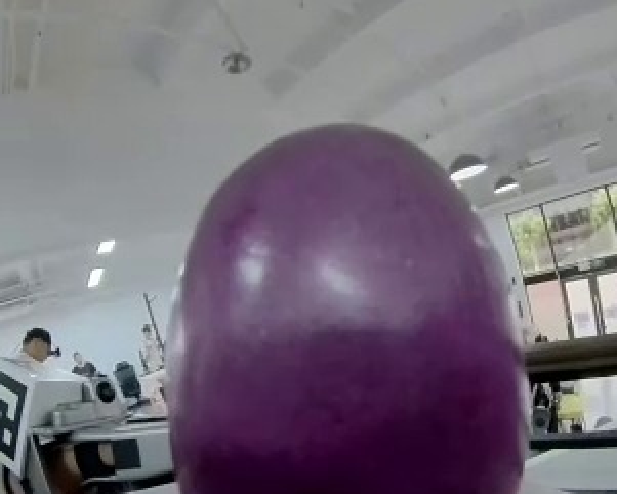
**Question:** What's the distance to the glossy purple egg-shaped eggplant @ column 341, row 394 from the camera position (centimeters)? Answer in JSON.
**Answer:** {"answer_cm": 4.7}

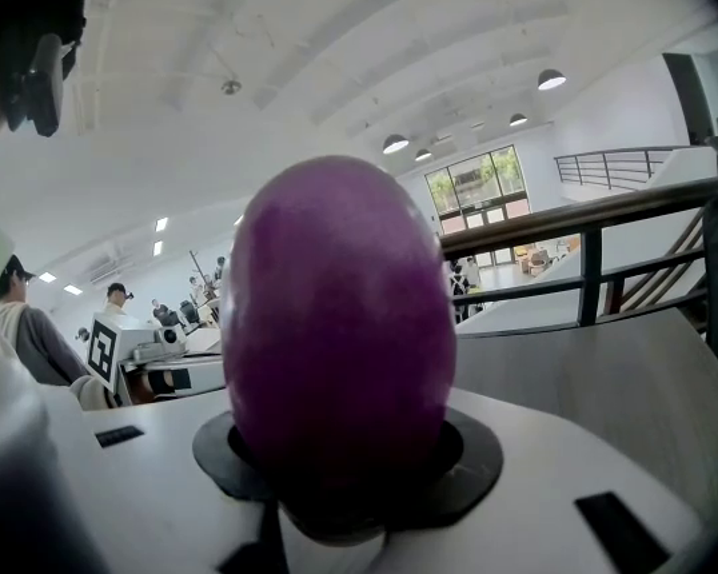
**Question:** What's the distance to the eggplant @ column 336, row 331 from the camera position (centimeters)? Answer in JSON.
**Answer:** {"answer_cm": 5.0}

